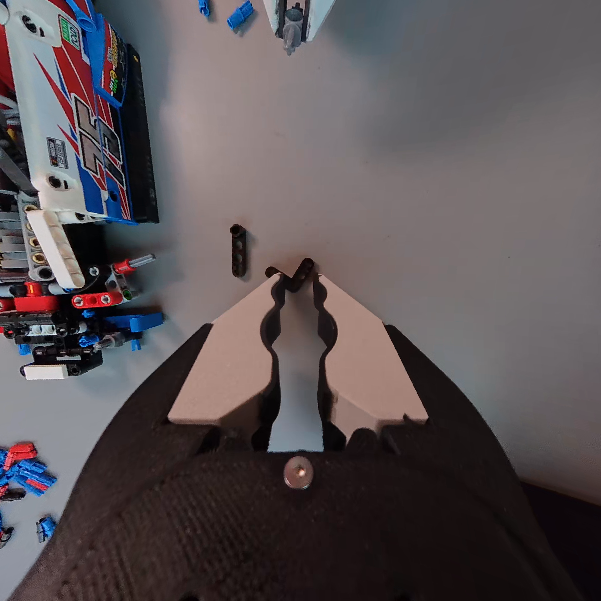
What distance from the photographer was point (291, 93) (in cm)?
14.4

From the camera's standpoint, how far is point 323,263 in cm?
15.5

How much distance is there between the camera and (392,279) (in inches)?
6.01

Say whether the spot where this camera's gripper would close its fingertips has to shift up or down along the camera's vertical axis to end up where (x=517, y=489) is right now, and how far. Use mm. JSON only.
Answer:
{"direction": "down", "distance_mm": 53}

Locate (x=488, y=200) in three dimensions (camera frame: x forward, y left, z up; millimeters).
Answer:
(143, -107, 57)

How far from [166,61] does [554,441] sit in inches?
12.86

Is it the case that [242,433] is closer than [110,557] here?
No

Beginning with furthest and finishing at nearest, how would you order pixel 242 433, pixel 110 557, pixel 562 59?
pixel 562 59 → pixel 242 433 → pixel 110 557

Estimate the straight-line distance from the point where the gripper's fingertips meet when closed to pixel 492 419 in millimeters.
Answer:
149

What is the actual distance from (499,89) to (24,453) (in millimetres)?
381

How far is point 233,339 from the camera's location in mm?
88

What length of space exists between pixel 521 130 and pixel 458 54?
5.3cm

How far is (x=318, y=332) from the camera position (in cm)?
11.3

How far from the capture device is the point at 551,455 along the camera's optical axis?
0.157 metres

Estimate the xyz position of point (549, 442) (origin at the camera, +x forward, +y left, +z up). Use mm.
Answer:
(156, -154, -88)

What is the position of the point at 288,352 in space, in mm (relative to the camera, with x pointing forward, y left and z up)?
(163, 8, -34)

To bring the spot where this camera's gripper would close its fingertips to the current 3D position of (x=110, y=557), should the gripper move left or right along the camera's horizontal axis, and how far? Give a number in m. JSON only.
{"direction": "left", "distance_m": 0.030}

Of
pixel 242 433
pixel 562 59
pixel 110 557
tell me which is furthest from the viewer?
pixel 562 59

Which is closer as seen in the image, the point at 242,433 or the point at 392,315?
the point at 242,433

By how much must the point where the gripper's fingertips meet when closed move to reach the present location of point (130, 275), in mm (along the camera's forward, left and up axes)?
(12, 111, 2)

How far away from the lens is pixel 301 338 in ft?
0.530

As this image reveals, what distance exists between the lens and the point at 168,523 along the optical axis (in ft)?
0.142

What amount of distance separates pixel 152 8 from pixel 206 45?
0.037m

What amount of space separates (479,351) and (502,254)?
59mm

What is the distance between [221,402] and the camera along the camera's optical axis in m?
0.068

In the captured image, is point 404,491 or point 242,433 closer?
point 404,491

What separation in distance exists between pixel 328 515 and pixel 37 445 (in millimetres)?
251
